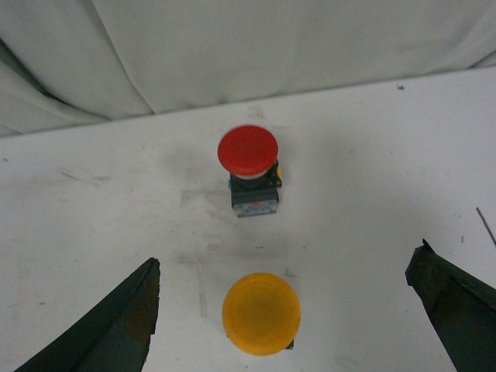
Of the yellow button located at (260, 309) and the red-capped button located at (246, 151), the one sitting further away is the red-capped button.
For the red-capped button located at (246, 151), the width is 3.6 cm.
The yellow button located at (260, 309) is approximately 3.7 cm in width.
